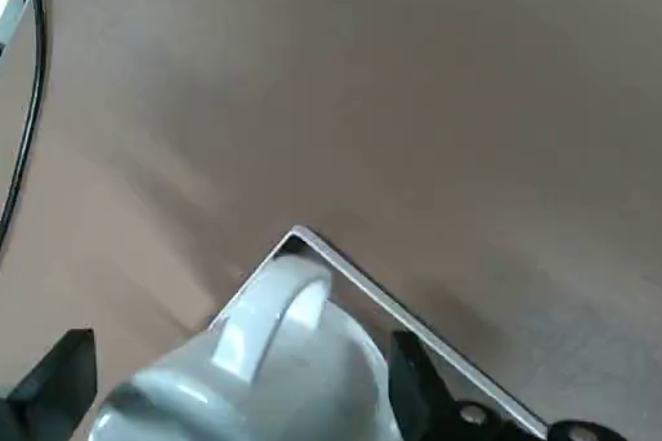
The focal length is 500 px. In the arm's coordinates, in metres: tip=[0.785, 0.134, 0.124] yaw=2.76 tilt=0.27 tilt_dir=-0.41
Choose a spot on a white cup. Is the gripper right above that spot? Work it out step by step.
White cup: at (268, 421)
Spot straight below the gripper: (245, 338)
Offset right in the image ≈ 0.013 m
Offset up in the image ≈ -0.015 m
Image right, in the arm's axes = (cos(yaw), sin(yaw)) = (cos(2.76), sin(2.76)) = (-0.928, 0.372)
Image up, in the arm's axes = (-sin(yaw), cos(yaw)) = (-0.372, -0.928)
Move = offset right * image right + offset up * image up = 0.013 * (-0.928, 0.372) + (-0.015) * (-0.372, -0.928) = (-0.006, 0.019) m
New position = tip + move = (0.785, 0.134) + (-0.006, 0.019) = (0.779, 0.153) m
Length of the move = sqrt((-0.006)^2 + 0.019^2) = 0.01992 m
Lined up (within 0.02 m)? 0.01992 < 0.02, so yes
